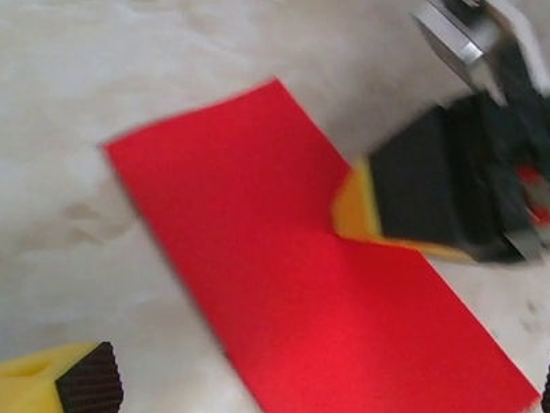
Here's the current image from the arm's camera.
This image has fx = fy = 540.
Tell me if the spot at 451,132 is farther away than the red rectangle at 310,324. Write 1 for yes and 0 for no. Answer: 0
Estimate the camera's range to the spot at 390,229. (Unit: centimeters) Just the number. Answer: 21.0
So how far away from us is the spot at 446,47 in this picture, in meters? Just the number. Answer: 0.227
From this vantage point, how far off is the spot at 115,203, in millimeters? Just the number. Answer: 234
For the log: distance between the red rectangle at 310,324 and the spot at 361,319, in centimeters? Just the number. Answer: 2.4
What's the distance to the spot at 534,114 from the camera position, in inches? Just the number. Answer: 6.6
